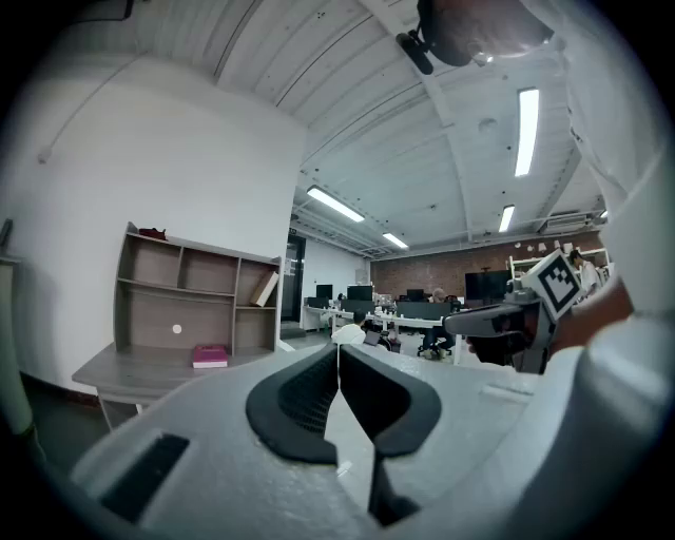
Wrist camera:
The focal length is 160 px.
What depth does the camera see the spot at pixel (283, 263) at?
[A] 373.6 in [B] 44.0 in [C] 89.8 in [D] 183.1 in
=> [B]
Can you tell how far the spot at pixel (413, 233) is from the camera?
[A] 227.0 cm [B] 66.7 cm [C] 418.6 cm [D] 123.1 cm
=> [C]
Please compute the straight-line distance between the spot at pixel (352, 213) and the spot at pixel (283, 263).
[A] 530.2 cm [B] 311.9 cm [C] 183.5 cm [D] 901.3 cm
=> [C]
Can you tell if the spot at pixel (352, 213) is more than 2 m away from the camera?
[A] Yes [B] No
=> [A]
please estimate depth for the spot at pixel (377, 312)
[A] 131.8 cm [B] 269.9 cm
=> [B]
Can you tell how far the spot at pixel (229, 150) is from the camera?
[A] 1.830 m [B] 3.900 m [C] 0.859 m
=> [C]
